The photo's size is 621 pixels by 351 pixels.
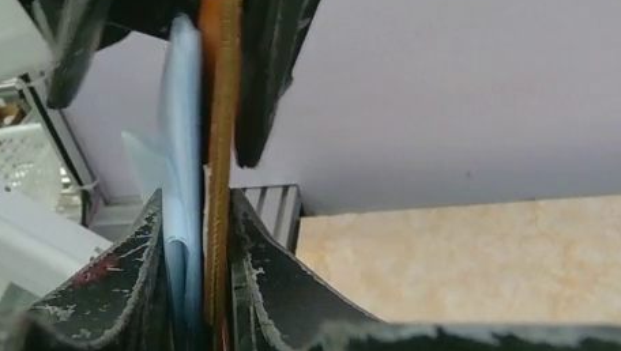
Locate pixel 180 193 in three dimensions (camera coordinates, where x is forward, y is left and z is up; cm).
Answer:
(11.5, 2.6, -0.4)

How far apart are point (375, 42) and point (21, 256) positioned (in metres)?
0.415

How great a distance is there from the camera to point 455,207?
0.708 metres

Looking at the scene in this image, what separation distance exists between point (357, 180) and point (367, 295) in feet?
0.584

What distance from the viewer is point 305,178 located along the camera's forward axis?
77.8 cm

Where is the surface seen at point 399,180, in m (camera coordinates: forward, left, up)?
(0.758, -0.107, -0.004)

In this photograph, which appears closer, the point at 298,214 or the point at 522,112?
the point at 522,112

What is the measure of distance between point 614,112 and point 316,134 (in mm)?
316

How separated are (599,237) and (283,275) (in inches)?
24.40

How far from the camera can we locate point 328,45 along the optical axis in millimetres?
649

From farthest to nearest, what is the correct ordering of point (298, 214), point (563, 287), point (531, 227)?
point (298, 214) → point (531, 227) → point (563, 287)

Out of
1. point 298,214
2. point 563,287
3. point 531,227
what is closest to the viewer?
point 563,287

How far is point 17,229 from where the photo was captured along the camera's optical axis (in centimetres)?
41.1

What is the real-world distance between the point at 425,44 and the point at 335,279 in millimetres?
268

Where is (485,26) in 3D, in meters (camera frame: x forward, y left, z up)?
(0.616, -0.174, 0.152)

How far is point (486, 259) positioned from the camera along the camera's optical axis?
64.3 centimetres

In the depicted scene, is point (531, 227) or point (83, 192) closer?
point (531, 227)

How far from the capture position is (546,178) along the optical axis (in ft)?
2.379

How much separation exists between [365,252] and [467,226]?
114mm

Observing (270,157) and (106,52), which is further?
(270,157)

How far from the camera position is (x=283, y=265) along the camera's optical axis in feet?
0.316

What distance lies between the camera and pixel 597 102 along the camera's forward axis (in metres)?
0.656

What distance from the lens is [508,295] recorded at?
0.604m
